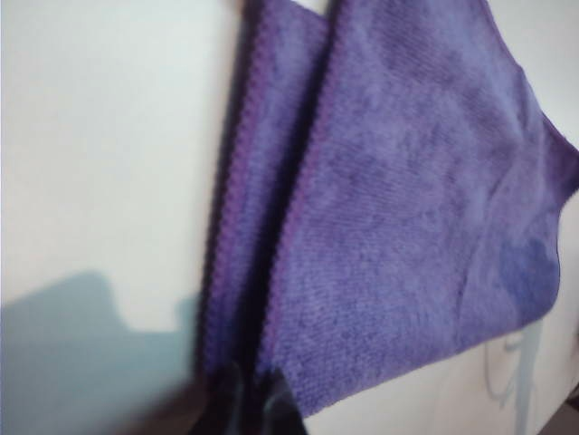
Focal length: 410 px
Query: Depth to the spot at pixel x=191, y=285, please. Measure in centimetres. Number only.
Result: 9.6
Query: I want to know how far the spot at pixel x=365, y=284 is from the camera. Measure in centimetres. Number only.
Result: 15.2
Query: Depth of the spot at pixel x=33, y=126 from the viewer (centimetres)? Number only.
Result: 6.7
Query: Give the 3D distance separating the spot at pixel x=337, y=36 and the spot at pixel x=297, y=50. Measure in centimetres. Number only.
Result: 1.5
Query: How far off is the spot at pixel x=297, y=50 from whoever took this picture (centimetres)? Number only.
Result: 10.7
Query: is the spot at pixel x=531, y=350 more distant from the lens than the spot at pixel x=261, y=386
Result: Yes
Query: From the camera, how far is the spot at pixel x=337, y=36 (centimetres)? Number only.
Result: 11.5
